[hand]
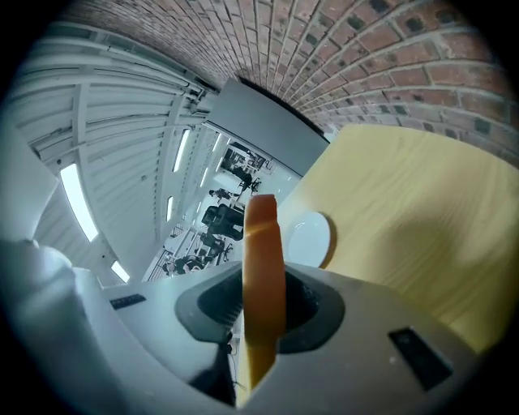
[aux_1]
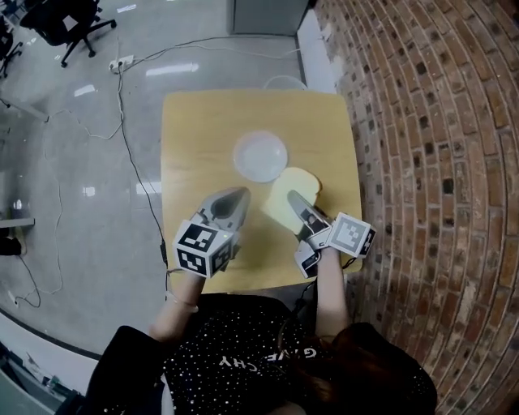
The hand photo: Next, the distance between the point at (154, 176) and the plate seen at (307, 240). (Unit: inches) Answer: Just about 156.8 inches.
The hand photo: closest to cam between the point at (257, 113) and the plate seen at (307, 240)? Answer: The plate seen at (307, 240) is in front.
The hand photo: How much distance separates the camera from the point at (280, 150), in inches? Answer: Looks like 50.9 inches.
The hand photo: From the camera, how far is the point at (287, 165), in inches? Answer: About 54.8 inches.
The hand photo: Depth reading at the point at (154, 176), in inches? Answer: The camera is 106.9 inches from the point at (154, 176).
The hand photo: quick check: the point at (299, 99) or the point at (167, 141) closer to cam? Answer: The nearer one is the point at (299, 99).
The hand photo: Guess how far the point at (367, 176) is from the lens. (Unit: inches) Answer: It's about 7.4 inches away.
